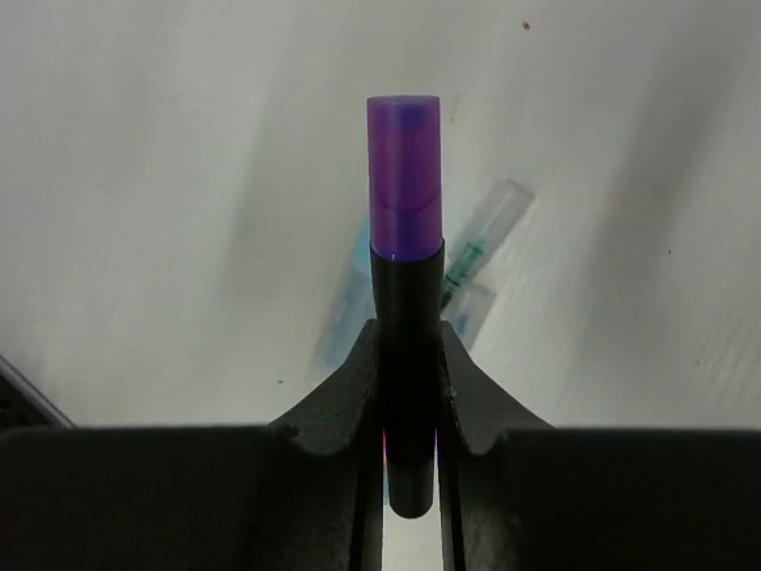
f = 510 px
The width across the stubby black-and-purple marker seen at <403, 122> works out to 14 millimeters.
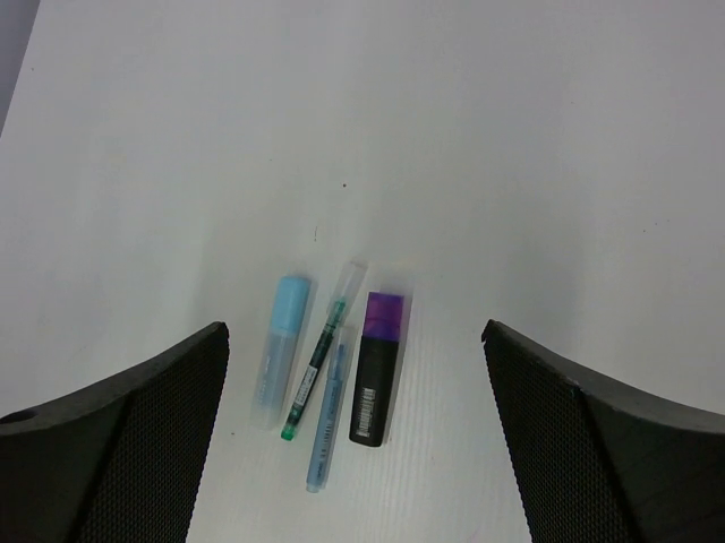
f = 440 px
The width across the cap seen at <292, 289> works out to 24 millimeters.
